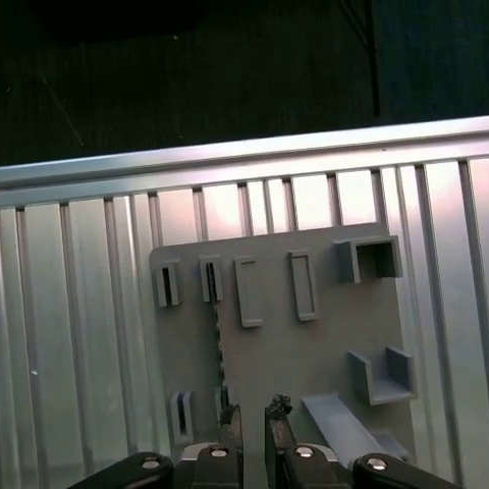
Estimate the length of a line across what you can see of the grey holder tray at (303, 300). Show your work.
Actual span ≈ 20.4 cm
Opposite edges: (164, 372), (401, 344)
Span in the image = sqrt((401 - 164)^2 + (372 - 344)^2) = 239 px
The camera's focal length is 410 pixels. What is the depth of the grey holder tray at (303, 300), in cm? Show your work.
Depth = focal length * actual span / span in the image = 410 * 20.4 / 239 = 35.0 cm
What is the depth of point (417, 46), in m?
1.204
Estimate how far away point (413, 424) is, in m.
0.347
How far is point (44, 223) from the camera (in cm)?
35.6
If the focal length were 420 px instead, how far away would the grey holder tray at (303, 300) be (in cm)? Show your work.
Depth = focal length * actual span / span in the image = 420 * 20.4 / 239 = 35.8 cm
